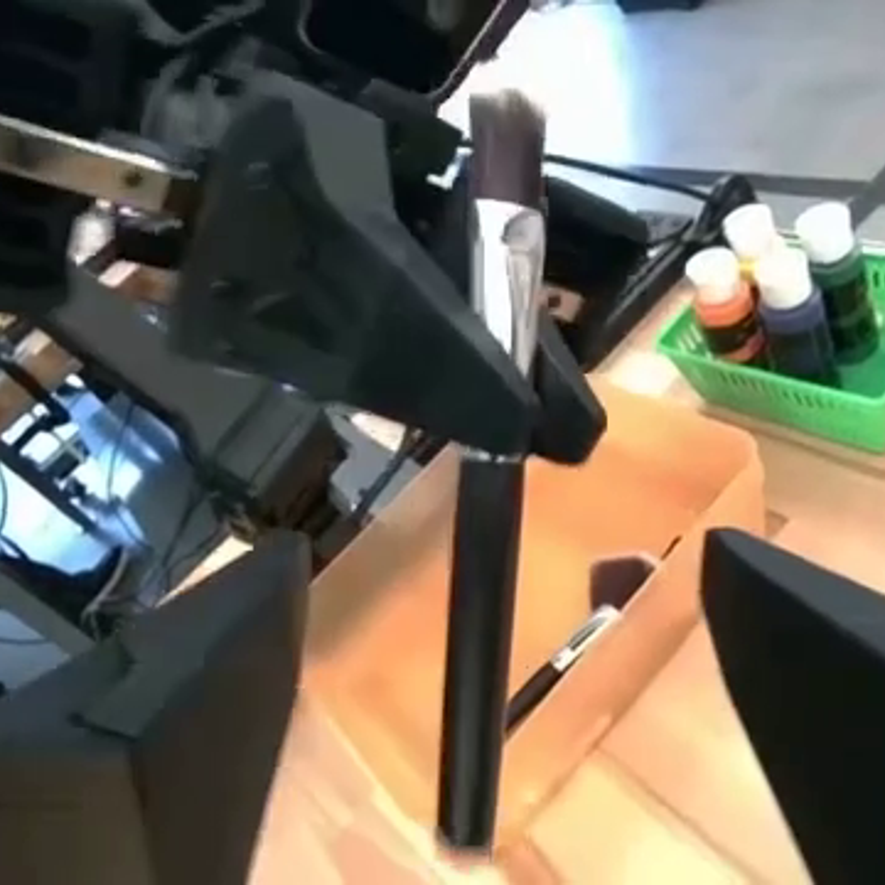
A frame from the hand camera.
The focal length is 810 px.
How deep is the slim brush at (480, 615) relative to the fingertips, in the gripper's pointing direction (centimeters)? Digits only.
2
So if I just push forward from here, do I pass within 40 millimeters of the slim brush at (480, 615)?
yes
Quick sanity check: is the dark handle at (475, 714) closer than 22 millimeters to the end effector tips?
no
